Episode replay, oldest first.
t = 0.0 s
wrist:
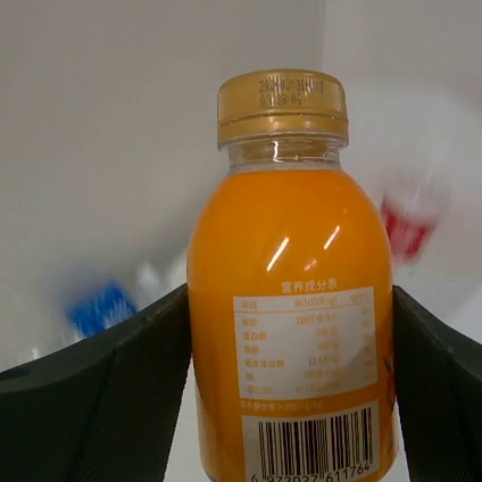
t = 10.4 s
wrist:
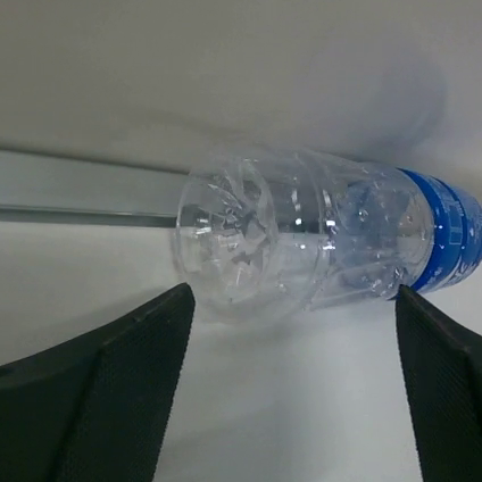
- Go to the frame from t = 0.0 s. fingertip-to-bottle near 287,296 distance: 1.7 inches.
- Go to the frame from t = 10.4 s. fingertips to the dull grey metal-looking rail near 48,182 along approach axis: 1.0 inches.
